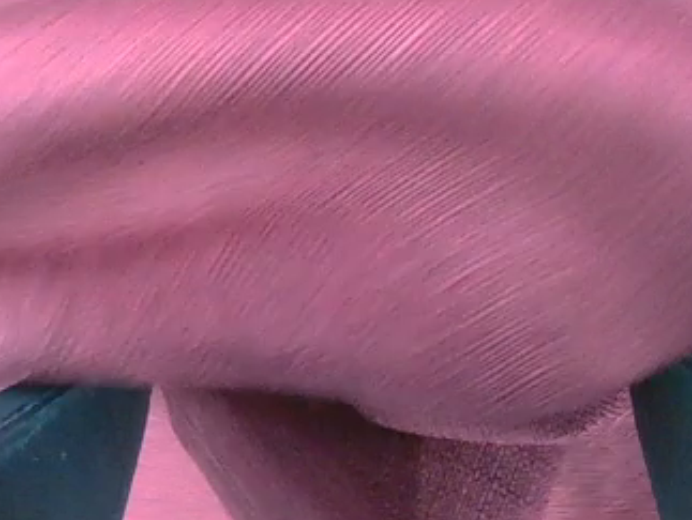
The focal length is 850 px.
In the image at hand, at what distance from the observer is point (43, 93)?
0.12 m

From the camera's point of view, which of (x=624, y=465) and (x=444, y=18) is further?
(x=624, y=465)

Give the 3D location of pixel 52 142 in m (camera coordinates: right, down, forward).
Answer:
(-0.043, -0.017, 0.125)

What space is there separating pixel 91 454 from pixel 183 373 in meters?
0.02

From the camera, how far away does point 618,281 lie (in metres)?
0.12

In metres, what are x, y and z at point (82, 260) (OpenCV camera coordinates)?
(-0.040, 0.000, 0.130)

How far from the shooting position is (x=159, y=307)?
12.6cm

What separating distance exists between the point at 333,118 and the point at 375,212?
15 millimetres

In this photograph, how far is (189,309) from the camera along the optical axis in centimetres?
12.6

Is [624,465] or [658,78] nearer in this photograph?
[658,78]

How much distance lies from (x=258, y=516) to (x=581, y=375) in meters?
0.06

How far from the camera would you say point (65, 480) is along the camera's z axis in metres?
0.12

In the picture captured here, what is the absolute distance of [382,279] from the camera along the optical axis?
123 millimetres

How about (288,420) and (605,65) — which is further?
(288,420)

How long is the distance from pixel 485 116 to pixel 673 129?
0.090ft

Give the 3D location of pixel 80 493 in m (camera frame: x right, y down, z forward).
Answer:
(-0.037, 0.033, 0.120)

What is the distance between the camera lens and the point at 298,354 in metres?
0.12

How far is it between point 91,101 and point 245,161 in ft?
0.08

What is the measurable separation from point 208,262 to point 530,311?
0.157ft

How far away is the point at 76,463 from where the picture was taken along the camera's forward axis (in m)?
0.12

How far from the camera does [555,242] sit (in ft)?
0.40
